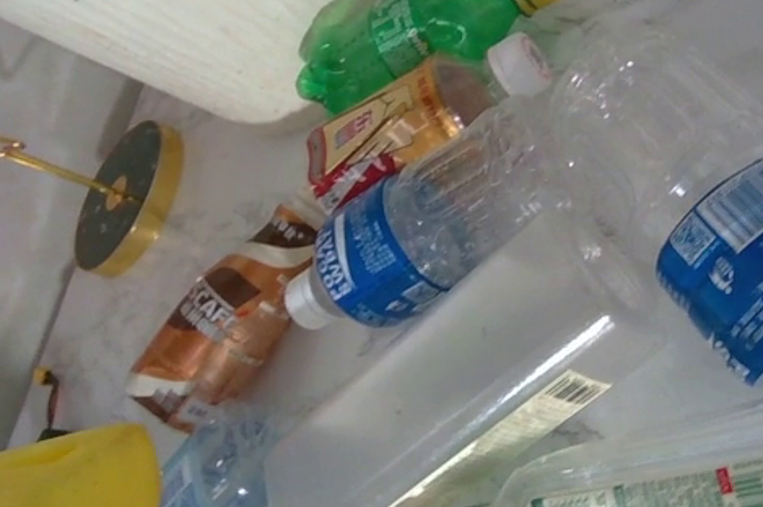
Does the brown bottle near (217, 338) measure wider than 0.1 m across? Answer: no
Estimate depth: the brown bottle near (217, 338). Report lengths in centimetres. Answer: 34.9 cm
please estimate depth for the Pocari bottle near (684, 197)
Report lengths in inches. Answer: 7.6 in
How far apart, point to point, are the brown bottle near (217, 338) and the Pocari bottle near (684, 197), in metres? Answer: 0.266 m
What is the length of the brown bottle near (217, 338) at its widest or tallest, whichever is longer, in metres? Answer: 0.131 m
